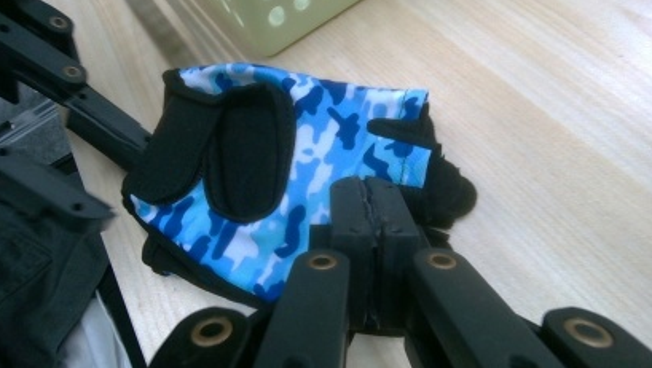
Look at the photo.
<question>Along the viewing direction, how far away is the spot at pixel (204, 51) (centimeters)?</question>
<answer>approximately 19.8 centimeters</answer>
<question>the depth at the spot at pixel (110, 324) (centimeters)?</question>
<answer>approximately 22.9 centimeters</answer>
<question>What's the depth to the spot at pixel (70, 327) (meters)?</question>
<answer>approximately 0.230 meters</answer>
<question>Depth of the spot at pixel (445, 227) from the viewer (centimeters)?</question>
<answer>approximately 12.6 centimeters</answer>
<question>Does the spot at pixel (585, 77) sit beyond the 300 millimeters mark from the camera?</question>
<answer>no</answer>
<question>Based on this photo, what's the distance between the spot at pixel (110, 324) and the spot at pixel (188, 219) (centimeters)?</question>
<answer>approximately 16.0 centimeters</answer>
